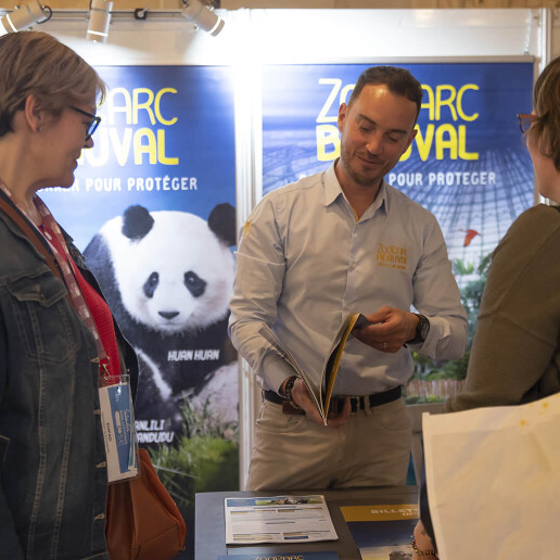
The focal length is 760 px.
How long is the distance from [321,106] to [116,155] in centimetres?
102

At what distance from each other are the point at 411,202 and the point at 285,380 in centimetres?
83

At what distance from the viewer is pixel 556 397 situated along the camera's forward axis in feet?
3.80

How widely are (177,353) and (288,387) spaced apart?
1.61 metres

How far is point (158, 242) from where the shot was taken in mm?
3689

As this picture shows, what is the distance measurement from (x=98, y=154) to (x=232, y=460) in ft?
5.32

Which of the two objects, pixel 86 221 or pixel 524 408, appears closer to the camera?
pixel 524 408

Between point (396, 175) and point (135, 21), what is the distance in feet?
4.80

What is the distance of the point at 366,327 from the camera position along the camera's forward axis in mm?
2117

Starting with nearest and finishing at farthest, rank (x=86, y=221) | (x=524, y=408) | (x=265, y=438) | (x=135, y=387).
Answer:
(x=524, y=408) < (x=135, y=387) < (x=265, y=438) < (x=86, y=221)

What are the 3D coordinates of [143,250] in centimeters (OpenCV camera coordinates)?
(-66, -14, 369)

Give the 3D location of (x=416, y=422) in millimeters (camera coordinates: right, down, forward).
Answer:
(483, 506, 2692)

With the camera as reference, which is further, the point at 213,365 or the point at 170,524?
the point at 213,365

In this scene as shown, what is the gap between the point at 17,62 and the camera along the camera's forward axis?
148 cm

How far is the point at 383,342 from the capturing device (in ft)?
7.13

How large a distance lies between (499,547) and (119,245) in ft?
9.21

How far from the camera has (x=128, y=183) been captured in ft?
12.1

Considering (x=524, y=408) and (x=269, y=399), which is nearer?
(x=524, y=408)

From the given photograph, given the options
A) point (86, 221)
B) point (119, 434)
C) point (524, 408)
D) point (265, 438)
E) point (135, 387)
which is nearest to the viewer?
point (524, 408)

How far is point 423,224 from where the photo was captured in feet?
8.42

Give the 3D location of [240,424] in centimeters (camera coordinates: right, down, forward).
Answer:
(-19, 71, 372)

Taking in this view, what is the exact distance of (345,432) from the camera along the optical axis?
7.61 feet

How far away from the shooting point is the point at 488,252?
3782 mm
